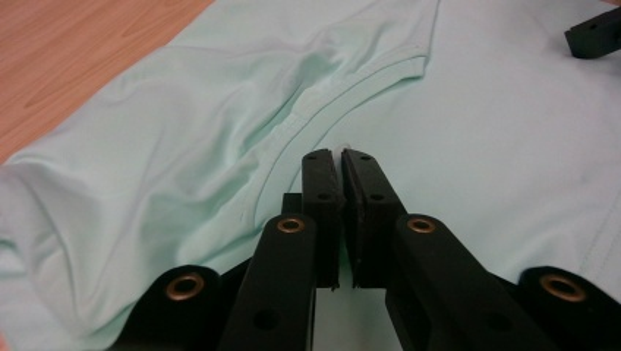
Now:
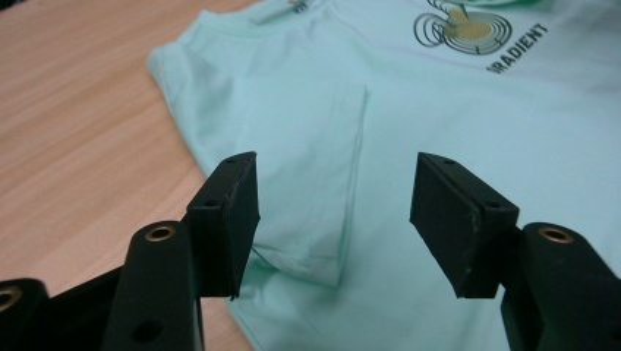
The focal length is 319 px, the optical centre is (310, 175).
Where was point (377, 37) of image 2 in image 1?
[213, 50]
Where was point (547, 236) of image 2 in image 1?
on the gripper
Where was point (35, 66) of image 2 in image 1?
out of view
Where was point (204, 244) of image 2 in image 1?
on the gripper
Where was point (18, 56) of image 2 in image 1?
out of view
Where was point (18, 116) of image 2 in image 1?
out of view
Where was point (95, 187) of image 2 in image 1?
out of view
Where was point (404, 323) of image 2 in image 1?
out of view
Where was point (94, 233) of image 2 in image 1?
out of view
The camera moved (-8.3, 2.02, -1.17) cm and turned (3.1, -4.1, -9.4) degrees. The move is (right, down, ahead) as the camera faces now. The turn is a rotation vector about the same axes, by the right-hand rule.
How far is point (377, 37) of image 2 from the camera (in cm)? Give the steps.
In image 1: (213, 50)
Lens distortion: small
With the camera's turn undone = (213, 50) rotated by (-3.1, 4.1, 9.4) degrees = (258, 60)
Disparity in x = 258 - 377 = -119 px
Pixels from centre = 258 - 310 = -52 px
Depth = (focal length * move right - pixels from centre * move ahead) / disparity = (319 * (-8.3) - (-52) * (-1.17)) / (-119) = (-2647.7 - 60.84) / (-119) = -2708.54 / (-119) = 22.8 cm
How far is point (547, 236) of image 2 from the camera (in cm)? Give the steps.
In image 1: it moves with the camera, so can't triangulate
Depth by eye: about 6.6 cm
